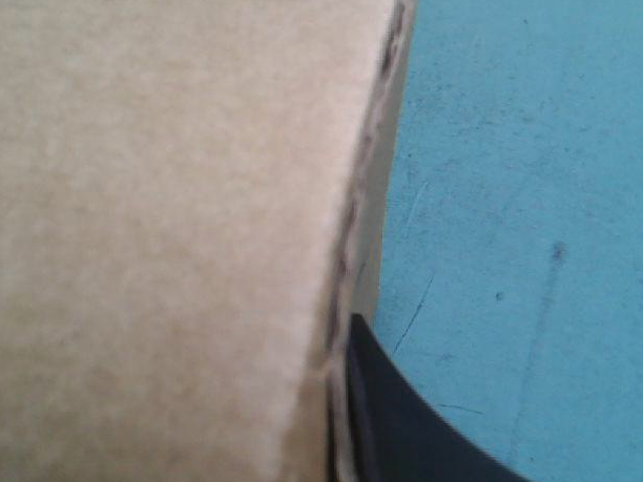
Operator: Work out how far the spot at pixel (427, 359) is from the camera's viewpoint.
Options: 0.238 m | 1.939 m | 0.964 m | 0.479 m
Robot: 0.238 m
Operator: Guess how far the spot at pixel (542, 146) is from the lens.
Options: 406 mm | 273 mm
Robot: 273 mm
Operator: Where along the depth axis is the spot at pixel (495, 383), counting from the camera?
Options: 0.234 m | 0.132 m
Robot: 0.234 m
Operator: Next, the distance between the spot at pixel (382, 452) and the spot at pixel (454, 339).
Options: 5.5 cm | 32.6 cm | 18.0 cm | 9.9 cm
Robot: 18.0 cm
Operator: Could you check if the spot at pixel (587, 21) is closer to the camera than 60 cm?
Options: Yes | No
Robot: Yes
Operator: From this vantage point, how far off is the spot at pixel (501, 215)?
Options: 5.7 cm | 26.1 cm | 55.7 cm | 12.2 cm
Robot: 26.1 cm
